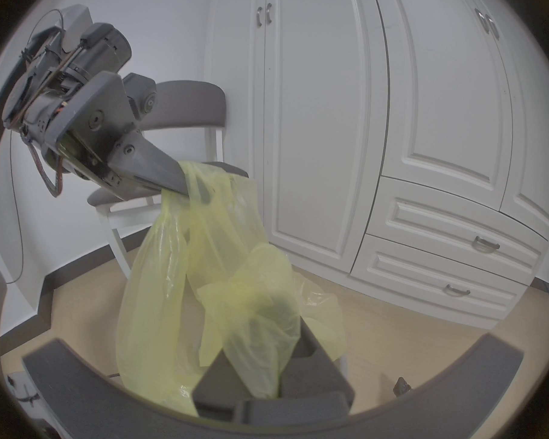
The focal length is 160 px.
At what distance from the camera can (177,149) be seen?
0.784m

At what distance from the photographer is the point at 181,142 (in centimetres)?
79.1

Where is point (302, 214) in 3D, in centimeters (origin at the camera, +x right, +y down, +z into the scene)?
(10.2, -1.8, 56.6)

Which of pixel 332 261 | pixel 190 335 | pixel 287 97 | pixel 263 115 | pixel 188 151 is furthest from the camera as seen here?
pixel 188 151

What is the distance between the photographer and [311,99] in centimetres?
39.0

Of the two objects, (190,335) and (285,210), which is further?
(285,210)

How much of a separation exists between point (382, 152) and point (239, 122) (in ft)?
1.729

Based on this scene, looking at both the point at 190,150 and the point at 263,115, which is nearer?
the point at 263,115

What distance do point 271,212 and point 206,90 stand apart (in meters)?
0.583

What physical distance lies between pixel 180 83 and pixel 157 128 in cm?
20.7

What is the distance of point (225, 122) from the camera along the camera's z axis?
0.600m

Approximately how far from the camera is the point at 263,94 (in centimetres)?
46.3

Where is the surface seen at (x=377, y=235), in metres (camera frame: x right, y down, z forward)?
(0.318, 0.049, 0.432)

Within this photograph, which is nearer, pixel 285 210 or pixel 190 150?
pixel 285 210

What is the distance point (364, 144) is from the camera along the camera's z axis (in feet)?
1.204

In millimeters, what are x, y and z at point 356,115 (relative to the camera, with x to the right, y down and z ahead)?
(226, -280, 345)

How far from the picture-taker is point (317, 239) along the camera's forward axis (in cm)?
56.7

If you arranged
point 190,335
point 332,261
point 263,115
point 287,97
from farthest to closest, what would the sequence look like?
point 332,261 → point 263,115 → point 287,97 → point 190,335

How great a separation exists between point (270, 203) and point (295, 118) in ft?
1.082

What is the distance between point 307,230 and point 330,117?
38.7 centimetres

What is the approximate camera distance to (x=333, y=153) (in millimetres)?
424

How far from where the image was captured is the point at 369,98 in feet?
1.011

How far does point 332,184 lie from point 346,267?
306 mm
